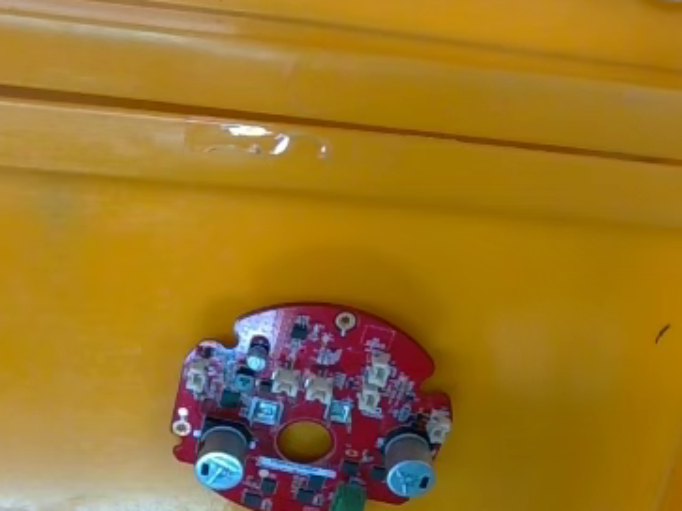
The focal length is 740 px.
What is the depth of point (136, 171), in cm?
16.4
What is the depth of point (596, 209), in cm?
17.2
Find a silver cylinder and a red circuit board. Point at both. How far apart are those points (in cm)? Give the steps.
Silver cylinder: at (408, 466), depth: about 24.2 cm
Red circuit board: at (331, 367), depth: about 23.8 cm
Difference in the image plane: about 4.1 cm
Depth difference = 24.2 - 23.8 = 0.4 cm
Straight-line distance = sqrt(difference in the image plane^2 + depth difference^2) = sqrt(4.1^2 + 0.4^2) = 4.1 cm
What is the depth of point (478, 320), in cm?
24.9
